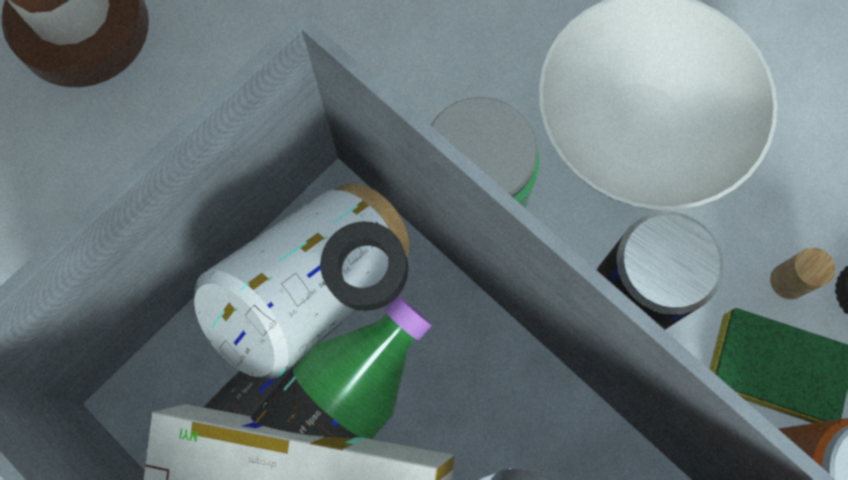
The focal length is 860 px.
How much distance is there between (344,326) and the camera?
27.18 inches

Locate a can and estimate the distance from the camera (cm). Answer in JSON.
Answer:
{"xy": [665, 266], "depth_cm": 59.2}

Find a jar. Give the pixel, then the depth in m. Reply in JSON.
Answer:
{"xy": [287, 285], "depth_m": 0.537}

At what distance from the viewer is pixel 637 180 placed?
0.718 meters

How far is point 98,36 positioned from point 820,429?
0.633m

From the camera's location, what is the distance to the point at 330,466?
1.647 feet

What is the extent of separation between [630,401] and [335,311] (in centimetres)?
22.2

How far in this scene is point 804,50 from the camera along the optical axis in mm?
757

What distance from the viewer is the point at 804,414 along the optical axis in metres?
0.648

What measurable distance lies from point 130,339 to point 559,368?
33.5 centimetres

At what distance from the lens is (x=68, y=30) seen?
70.5cm

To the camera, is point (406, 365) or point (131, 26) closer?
point (406, 365)

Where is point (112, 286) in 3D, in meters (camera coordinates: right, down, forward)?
(-0.207, 0.031, 0.569)

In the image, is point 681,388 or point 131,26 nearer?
point 681,388

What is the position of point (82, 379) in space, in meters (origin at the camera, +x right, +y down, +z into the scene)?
(-0.255, 0.104, 0.640)

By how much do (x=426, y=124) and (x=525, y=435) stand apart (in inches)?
11.20

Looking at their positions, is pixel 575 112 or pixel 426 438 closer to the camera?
pixel 426 438

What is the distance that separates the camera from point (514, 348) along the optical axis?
26.95 inches

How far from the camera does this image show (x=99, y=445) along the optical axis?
2.023 ft
